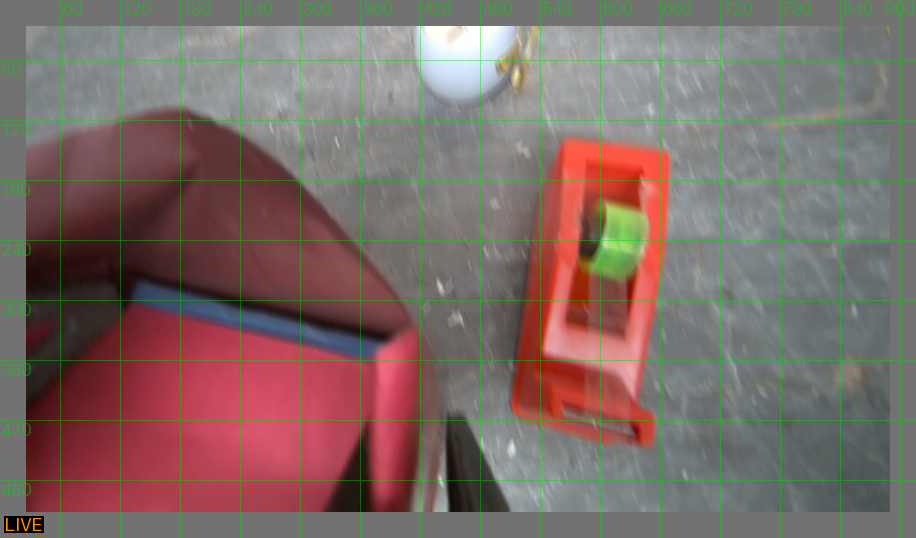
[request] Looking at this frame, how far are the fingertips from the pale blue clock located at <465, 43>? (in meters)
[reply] 0.260
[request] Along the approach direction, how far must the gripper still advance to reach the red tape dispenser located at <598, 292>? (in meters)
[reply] 0.075
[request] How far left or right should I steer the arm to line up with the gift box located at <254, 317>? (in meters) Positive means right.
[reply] -0.059
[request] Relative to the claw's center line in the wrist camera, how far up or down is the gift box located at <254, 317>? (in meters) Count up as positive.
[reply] +0.009
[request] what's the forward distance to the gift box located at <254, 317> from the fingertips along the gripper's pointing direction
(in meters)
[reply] 0.036
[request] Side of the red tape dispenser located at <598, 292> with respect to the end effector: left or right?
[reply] right
